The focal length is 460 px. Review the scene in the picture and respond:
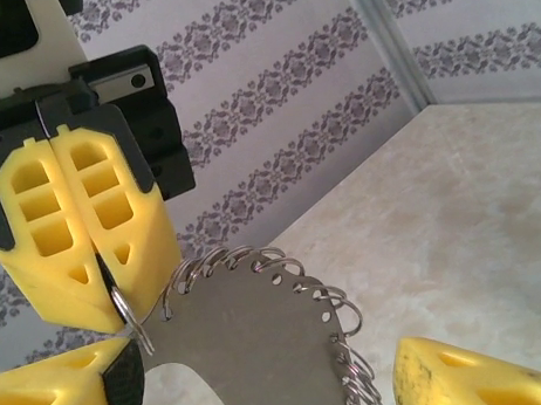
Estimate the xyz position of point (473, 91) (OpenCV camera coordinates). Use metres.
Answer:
(0.358, -0.195, 0.807)

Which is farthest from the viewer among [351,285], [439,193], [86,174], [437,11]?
[437,11]

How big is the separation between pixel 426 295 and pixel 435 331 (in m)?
0.051

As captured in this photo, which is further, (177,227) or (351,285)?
(177,227)

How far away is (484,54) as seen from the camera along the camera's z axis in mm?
732

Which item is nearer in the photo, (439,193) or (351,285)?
(351,285)

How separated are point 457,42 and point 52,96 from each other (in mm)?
752

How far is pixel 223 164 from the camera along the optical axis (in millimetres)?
811

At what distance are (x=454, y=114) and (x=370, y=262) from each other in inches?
13.91

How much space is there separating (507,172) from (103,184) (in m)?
0.557

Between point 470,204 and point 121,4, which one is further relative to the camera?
point 121,4

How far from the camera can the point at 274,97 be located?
82.5 cm

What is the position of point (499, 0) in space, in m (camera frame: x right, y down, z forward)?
(0.326, -0.287, 0.644)

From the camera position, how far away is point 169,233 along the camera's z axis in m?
0.152

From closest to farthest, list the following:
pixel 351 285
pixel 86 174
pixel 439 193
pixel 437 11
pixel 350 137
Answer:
pixel 86 174 → pixel 351 285 → pixel 439 193 → pixel 437 11 → pixel 350 137

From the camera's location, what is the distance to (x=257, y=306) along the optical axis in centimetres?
16.0

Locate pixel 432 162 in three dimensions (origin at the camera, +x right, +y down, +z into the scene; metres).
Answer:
(0.247, -0.062, 0.703)

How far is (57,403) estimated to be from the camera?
67 mm

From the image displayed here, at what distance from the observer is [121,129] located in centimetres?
15.6

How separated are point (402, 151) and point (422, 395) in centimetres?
75.1

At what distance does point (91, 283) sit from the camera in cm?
13.1

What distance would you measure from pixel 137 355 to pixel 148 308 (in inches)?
1.86

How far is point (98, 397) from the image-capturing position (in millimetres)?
74
